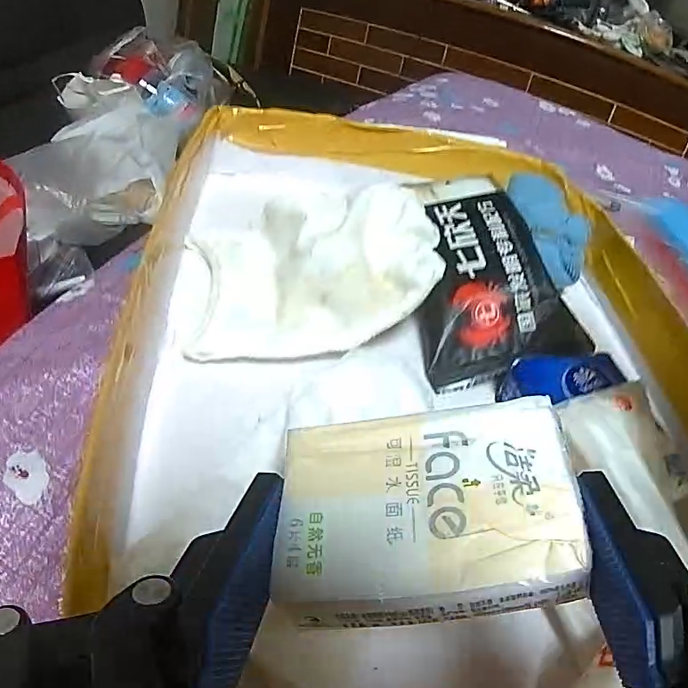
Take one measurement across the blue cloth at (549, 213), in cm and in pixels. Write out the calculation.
Real span ~ 6.1 cm
Edge pixels: (529, 173), (581, 274)
Span in pixels = sqrt((581 - 529)**2 + (274 - 173)**2) = 114 px
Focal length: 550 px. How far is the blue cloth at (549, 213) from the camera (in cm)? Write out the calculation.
Depth = focal length * real span / span in pixels = 550 * 6.1 / 114 = 29.4 cm
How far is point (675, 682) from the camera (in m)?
0.061
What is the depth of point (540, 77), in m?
1.087
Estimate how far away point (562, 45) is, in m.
1.034
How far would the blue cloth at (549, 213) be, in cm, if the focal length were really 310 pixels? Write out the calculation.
Depth = focal length * real span / span in pixels = 310 * 6.1 / 114 = 16.6 cm
